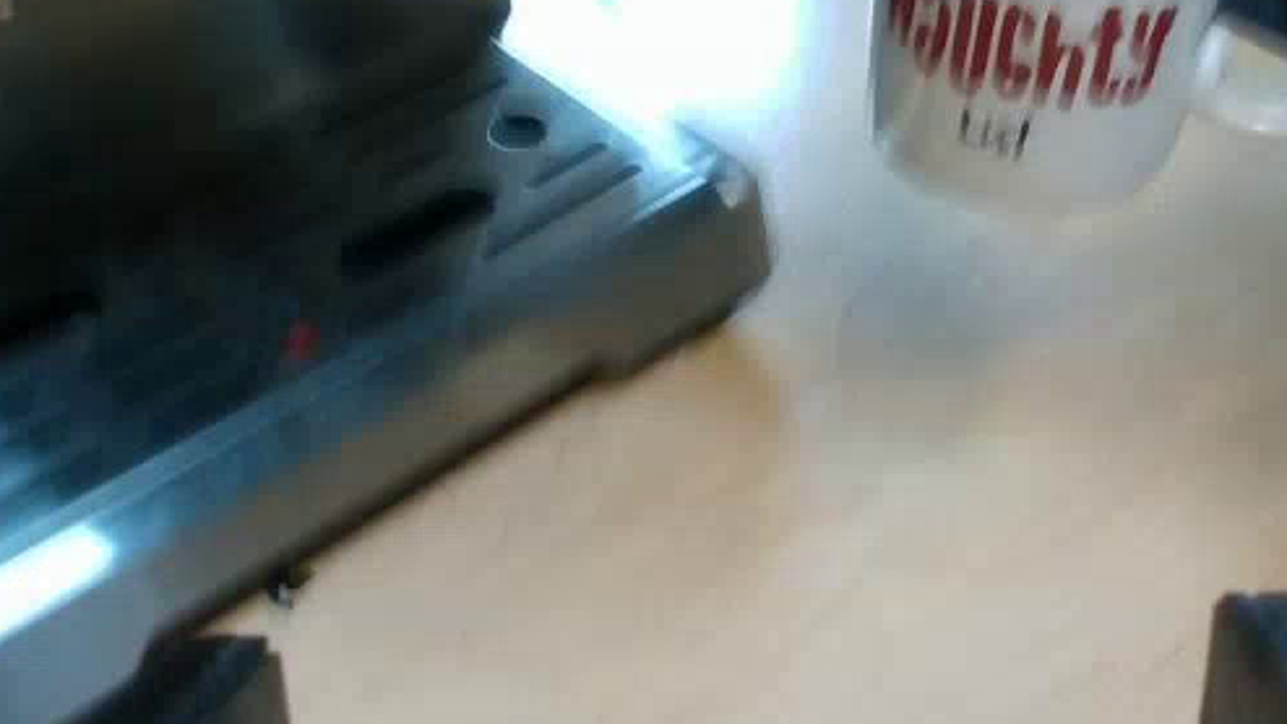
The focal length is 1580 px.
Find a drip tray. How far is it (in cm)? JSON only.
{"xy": [157, 436], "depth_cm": 39.7}
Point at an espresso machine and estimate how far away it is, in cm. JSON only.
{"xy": [225, 235], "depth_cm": 45.5}
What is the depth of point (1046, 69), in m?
0.355
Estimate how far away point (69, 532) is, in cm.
37.5
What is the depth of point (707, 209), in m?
0.486
